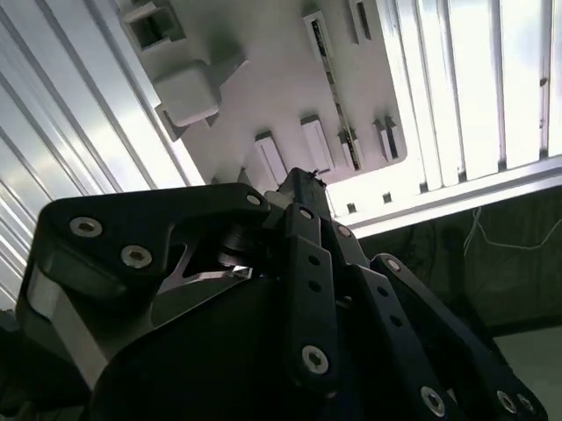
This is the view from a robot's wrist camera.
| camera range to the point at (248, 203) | 4.3 in |
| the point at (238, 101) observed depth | 12.7 in |
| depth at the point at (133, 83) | 12.8 in |
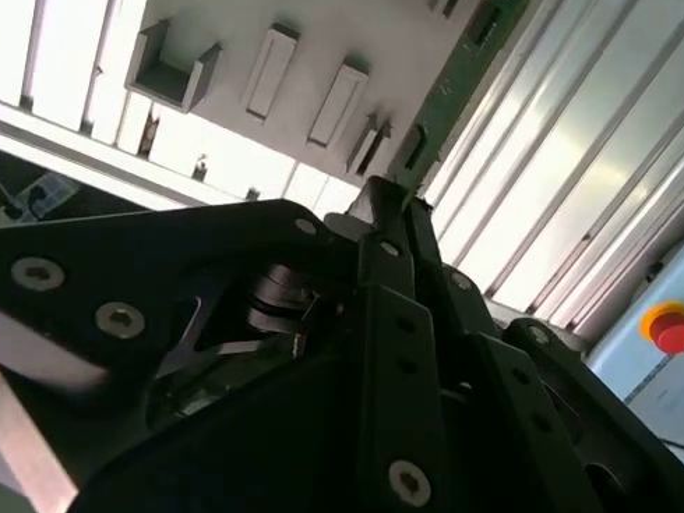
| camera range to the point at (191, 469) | 2.4 in |
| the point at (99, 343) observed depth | 2.7 in |
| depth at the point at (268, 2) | 12.6 in |
